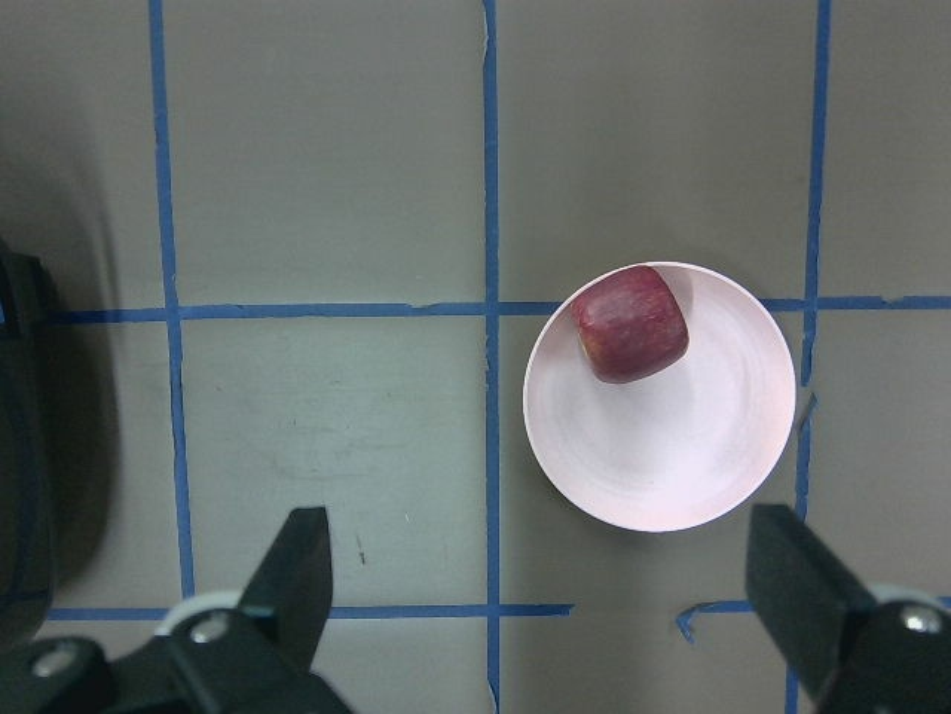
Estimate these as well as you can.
[request] Turning the photo upside down by spinning it 180 degrees, on which side would the apple appear, right or left?
[reply] left
[request] Suppose a toy car drives from the apple straight to the photo's left side. Does it have to cross the middle of the photo?
[reply] yes
